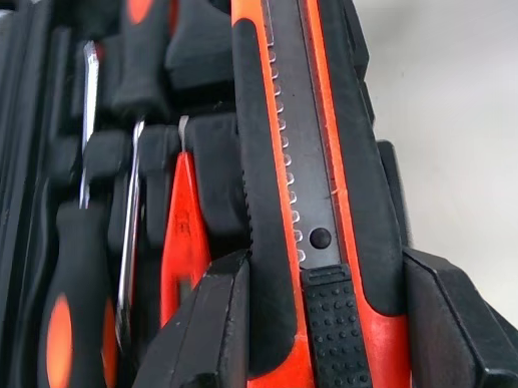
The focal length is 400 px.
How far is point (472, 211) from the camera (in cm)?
14.9
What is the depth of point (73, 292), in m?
0.13
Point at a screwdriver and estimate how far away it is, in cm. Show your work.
Pixel: (76, 353)
Edges: (44, 307), (112, 307)
Size in the image = 112 - 44 = 68 px
Physical size ≈ 2.2 cm
Distance from the camera = focal length · physical size / size in the image = 400 · 2.2 / 68 = 12.9 cm
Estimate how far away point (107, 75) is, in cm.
17.5
